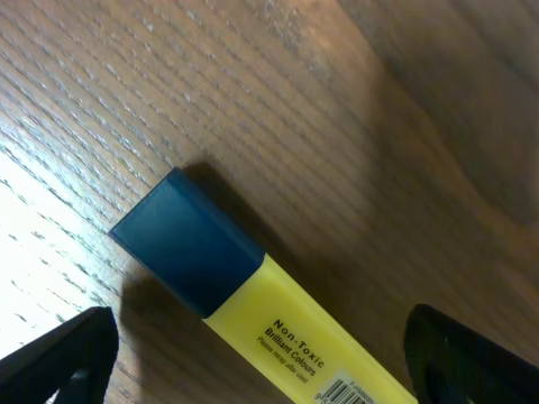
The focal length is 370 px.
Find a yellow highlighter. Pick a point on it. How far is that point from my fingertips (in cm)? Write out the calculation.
Where the fingertips would meet: at (257, 334), depth ~ 9.5 cm
Yellow highlighter: at (177, 235), depth ~ 8.9 cm
Forward = object depth - fingertip depth = 8.9 - 9.5 = -0.6 cm
Right of the fingertips ~ -1.9 cm
Down from the fingertips ~ -2.6 cm
Distance = sqrt(forward**2 + right**2 + down**2) = sqrt((-0.6)**2 + (-1.9)**2 + (-2.6)**2) = 3.3 cm
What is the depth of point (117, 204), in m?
0.103
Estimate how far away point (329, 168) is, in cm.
11.2
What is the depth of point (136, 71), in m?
0.100
